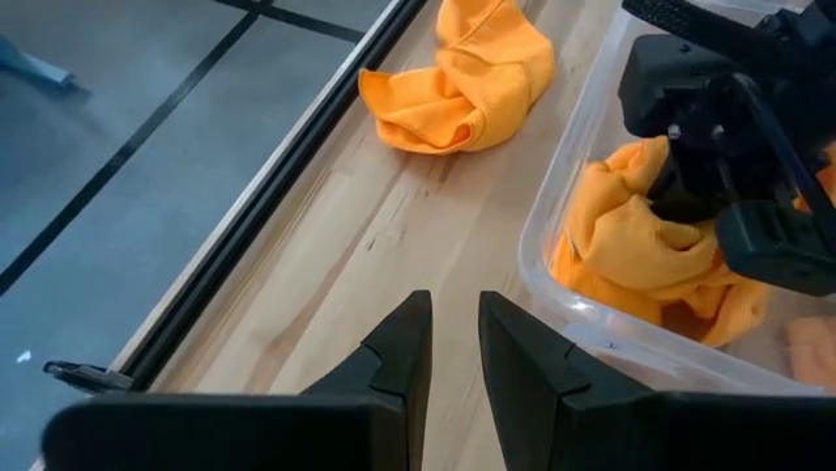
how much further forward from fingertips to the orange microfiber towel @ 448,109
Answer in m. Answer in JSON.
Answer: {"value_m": 0.326}
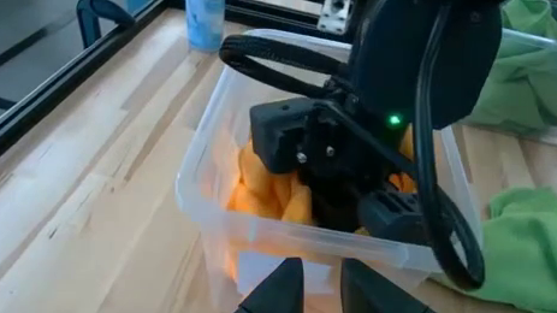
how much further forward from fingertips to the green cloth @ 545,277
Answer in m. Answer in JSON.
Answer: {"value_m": 0.226}
